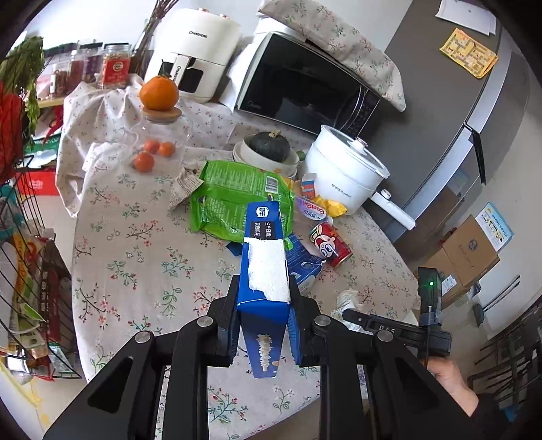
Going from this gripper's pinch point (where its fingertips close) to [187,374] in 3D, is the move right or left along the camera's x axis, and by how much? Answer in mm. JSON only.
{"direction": "left", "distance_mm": 22}

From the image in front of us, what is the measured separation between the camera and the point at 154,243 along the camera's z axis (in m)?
0.275

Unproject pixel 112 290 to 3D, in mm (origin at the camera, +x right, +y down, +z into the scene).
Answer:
(-189, 77, 200)

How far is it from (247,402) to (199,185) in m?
0.326

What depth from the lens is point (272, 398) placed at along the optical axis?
0.189m

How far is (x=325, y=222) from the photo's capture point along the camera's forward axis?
41.0cm

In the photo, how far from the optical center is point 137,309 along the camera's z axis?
0.202 metres

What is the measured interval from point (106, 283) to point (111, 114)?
470 mm

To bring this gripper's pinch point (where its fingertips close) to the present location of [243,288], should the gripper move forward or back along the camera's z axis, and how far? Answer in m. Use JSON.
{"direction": "back", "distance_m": 0.040}

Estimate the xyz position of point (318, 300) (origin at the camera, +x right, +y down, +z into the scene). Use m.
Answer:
(0.090, 0.121, 0.329)

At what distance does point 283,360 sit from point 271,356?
15.3 cm

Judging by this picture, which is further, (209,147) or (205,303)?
(209,147)

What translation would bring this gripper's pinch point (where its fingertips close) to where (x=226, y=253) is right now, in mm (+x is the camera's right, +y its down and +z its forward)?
(-60, 4, 191)

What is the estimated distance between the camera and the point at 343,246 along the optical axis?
1.226 ft

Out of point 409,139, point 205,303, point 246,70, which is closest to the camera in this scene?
point 205,303

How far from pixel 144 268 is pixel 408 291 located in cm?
60.9

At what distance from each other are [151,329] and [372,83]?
789 mm

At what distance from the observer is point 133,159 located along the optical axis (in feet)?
1.154

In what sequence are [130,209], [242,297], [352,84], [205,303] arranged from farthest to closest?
[352,84] > [130,209] > [205,303] > [242,297]

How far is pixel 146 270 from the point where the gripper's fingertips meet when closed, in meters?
0.195

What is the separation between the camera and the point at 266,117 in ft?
1.745

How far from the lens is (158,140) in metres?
0.398

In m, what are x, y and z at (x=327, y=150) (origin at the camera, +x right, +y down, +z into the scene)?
(0.155, -0.193, 0.473)

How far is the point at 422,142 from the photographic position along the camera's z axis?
0.563 m

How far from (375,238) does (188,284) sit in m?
0.539

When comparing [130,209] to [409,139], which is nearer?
[130,209]

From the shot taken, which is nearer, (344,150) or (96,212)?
(96,212)
